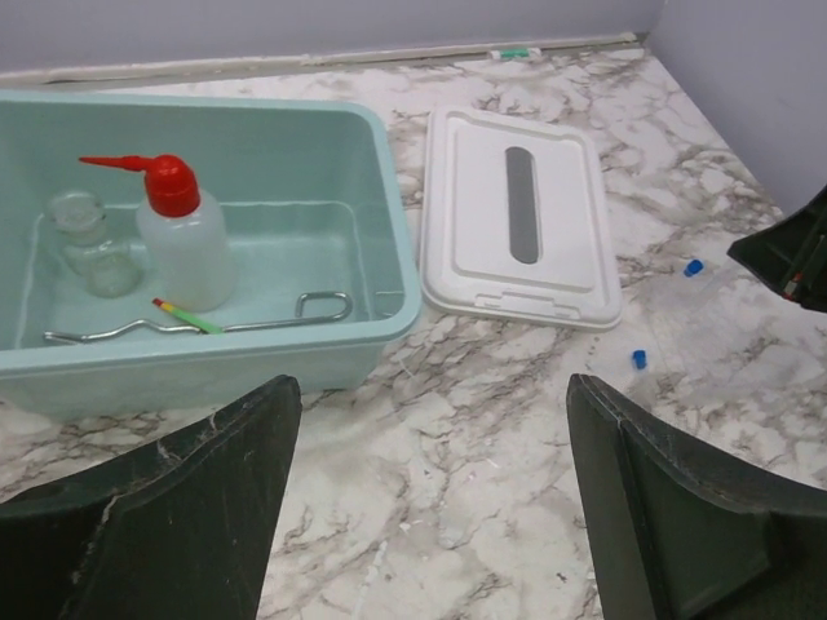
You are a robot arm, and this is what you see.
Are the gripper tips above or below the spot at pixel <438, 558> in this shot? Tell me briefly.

The gripper tips appear above the spot at pixel <438, 558> in the shot.

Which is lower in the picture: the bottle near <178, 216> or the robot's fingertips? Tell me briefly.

The robot's fingertips are lower in the picture.

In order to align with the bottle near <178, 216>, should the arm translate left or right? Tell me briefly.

The bottle near <178, 216>? left.

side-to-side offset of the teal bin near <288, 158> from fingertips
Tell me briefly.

13.8 cm to the left or so.

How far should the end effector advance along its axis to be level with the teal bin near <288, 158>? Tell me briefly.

Close to 32.4 cm.

